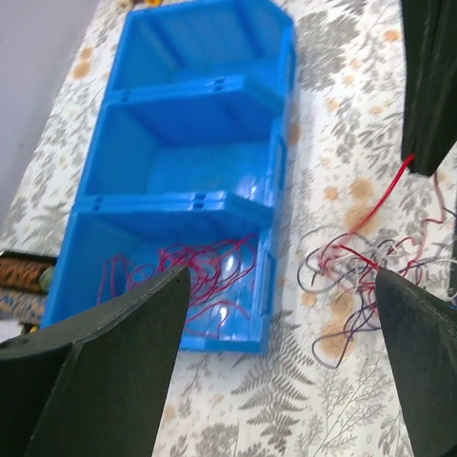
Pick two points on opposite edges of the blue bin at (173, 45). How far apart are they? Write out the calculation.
Physical size: about 24.5 cm
Edge pixels: (119, 47), (293, 48)
Apparent size = sqrt((293 - 119)^2 + (48 - 47)^2) = 174 px
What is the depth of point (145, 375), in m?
0.104
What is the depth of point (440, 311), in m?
0.097
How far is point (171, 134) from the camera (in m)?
0.545
